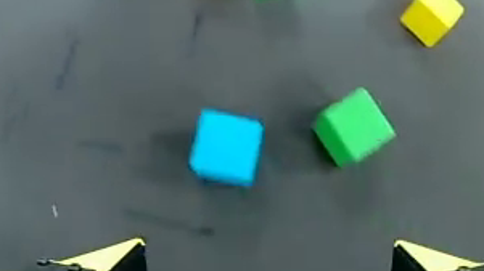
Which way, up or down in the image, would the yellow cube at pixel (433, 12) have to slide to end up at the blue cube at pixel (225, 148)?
down

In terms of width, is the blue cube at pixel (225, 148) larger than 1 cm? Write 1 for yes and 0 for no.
1

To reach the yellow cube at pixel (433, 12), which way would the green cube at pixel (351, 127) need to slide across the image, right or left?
right

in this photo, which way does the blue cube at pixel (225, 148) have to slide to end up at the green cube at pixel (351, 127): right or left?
right

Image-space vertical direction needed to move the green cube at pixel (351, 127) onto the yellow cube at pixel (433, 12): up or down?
up

